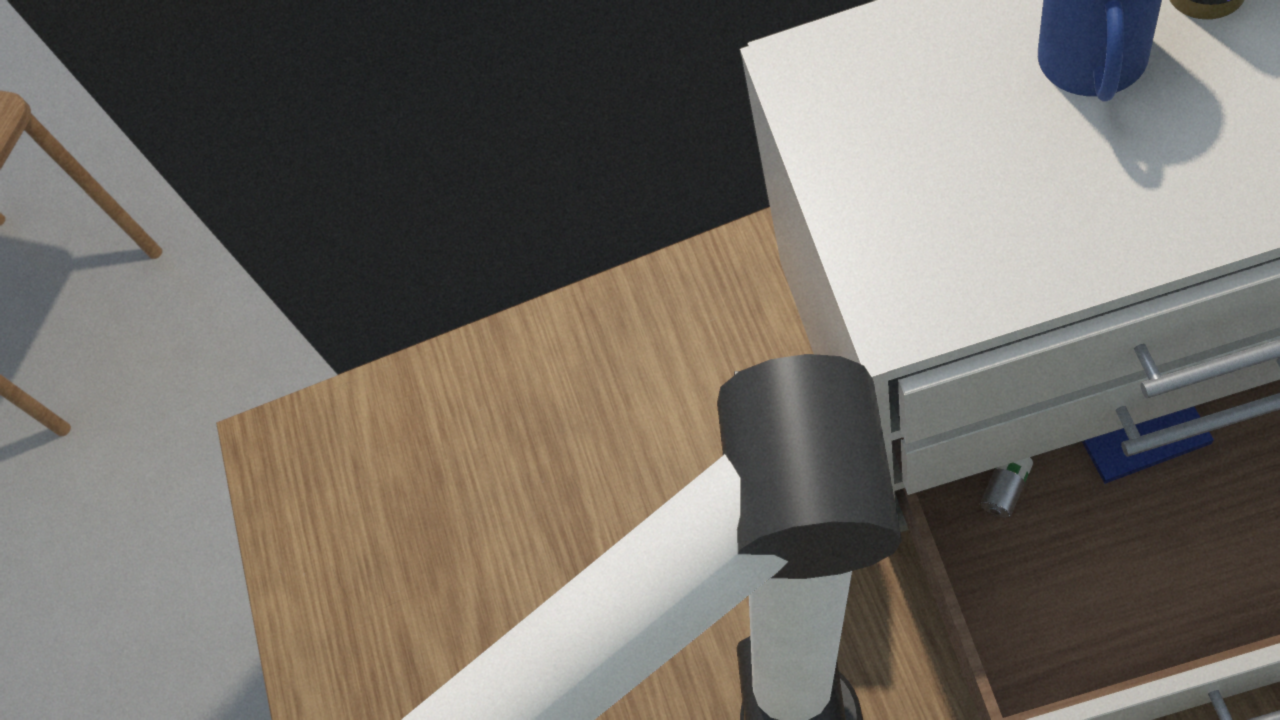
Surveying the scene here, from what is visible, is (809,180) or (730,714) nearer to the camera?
(809,180)

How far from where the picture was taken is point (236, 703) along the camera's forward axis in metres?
2.134

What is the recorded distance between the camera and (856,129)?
0.930m

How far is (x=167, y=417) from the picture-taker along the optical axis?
2403 millimetres

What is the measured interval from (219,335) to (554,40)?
1.244 meters

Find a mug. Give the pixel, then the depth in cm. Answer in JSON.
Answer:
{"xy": [1088, 39], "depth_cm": 85.8}

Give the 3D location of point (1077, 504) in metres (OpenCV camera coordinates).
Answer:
(0.352, 0.116, 1.078)

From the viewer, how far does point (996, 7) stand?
95.4cm

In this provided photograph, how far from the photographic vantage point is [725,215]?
6.080 feet

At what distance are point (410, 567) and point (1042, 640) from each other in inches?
21.04

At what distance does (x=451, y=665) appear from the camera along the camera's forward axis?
3.721ft

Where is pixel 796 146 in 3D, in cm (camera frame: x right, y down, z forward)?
(10.9, -14.8, 93.2)

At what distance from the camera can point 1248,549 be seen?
1037mm

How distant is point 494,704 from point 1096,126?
0.571 metres

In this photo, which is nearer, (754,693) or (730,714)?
(754,693)

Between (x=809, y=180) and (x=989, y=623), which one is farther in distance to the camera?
(x=989, y=623)

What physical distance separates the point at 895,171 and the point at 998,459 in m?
0.236

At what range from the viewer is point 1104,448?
108.5cm
